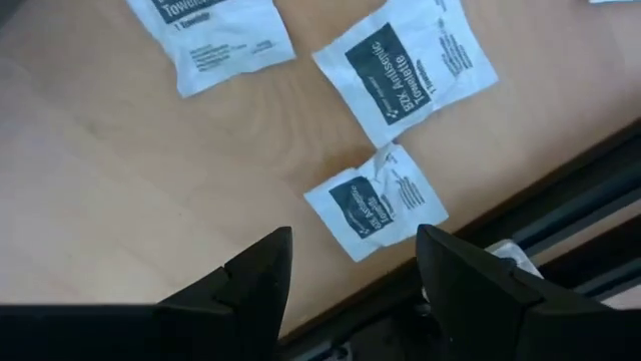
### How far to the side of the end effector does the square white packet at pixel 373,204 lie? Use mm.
Right 14 millimetres.

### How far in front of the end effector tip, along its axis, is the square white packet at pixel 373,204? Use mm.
48 millimetres.

